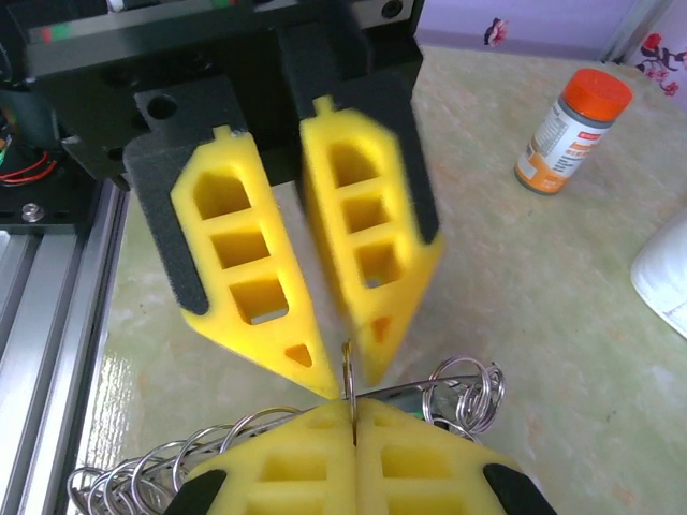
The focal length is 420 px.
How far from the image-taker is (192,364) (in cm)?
26.1

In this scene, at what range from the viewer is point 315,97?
0.296 ft

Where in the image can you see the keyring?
(130, 471)

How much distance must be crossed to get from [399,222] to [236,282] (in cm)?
3.8

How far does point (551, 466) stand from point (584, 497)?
0.95 inches

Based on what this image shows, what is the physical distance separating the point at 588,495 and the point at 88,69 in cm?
32.4

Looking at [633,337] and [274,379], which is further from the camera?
[633,337]

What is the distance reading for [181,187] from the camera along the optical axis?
85mm

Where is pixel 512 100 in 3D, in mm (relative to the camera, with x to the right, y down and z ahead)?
(210, -200, 526)

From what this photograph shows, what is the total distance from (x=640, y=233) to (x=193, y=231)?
463mm

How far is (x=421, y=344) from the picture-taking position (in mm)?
297

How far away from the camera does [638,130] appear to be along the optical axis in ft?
1.763

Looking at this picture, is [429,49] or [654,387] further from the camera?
[429,49]

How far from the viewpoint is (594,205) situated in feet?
1.401

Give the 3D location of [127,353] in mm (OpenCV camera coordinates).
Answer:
(-136, 59, 258)

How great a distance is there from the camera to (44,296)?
10.69 inches

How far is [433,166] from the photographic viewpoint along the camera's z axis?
0.419 meters

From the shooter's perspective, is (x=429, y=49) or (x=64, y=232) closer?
(x=64, y=232)
